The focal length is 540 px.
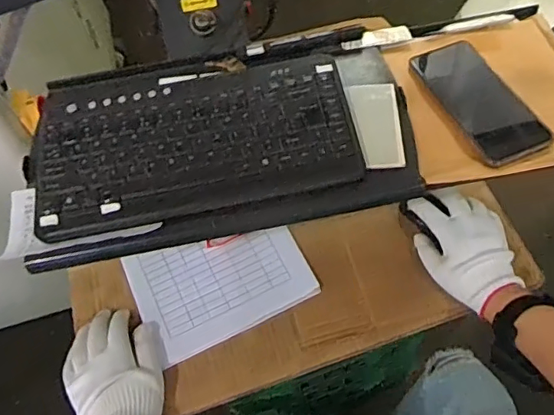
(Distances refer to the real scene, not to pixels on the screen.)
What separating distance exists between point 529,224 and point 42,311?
4.333ft

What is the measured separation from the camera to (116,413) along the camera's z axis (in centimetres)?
59.2

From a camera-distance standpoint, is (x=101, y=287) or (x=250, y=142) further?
(x=101, y=287)

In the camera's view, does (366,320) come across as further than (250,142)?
Yes

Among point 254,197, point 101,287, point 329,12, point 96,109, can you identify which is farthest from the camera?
point 329,12

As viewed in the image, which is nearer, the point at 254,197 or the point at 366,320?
the point at 254,197

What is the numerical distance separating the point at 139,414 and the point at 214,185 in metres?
0.26

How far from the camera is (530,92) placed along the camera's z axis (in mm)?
558

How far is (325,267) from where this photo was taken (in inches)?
26.58

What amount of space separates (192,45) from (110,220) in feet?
0.81

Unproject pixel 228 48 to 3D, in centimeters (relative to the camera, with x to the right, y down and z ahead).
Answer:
(-5.6, -18.6, 63.8)

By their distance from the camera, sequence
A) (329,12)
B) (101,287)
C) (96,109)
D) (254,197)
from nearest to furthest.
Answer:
1. (254,197)
2. (96,109)
3. (101,287)
4. (329,12)

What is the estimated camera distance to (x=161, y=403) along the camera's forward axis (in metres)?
0.60

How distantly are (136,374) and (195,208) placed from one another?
22.1cm

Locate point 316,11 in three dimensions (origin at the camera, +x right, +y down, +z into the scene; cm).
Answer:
(14.2, -71.1, 194.8)

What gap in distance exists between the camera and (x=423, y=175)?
51.9cm

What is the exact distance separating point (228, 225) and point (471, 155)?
25.0 centimetres

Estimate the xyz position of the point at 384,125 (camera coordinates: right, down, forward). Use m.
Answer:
(0.110, -0.083, 0.547)

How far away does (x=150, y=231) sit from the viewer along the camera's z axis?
0.52 m

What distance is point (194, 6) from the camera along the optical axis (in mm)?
648

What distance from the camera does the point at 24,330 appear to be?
1.46 metres

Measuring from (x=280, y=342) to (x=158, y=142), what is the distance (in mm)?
273

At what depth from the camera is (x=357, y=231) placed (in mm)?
691
